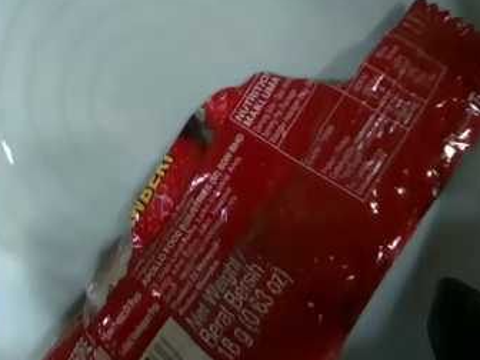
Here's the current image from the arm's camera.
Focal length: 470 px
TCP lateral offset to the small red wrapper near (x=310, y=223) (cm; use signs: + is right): 2.2
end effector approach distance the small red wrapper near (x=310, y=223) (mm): 10
